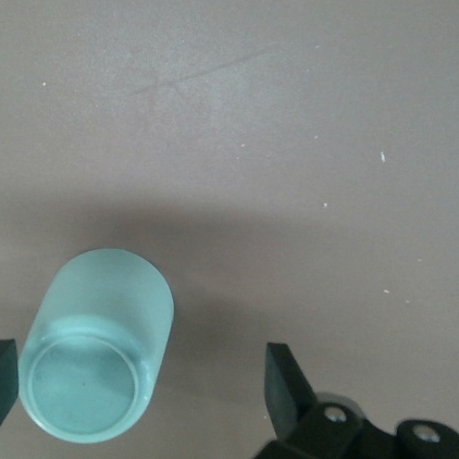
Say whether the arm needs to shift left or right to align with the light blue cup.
left

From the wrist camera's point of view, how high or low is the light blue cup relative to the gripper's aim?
down by 6 millimetres

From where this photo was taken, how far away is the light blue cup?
167 millimetres

